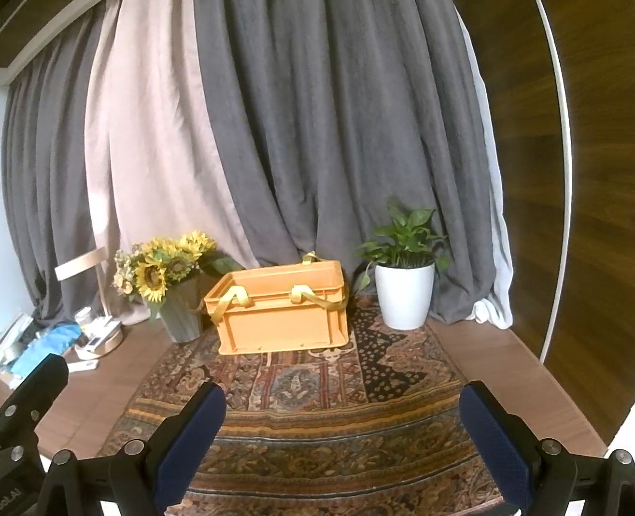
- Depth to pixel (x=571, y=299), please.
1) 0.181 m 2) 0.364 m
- 2) 0.364 m
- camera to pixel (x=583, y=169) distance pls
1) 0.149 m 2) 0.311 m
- 2) 0.311 m
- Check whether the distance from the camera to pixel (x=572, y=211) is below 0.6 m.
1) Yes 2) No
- 1) Yes
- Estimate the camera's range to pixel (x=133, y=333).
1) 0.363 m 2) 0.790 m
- 2) 0.790 m
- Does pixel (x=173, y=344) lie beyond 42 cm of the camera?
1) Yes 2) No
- 1) Yes
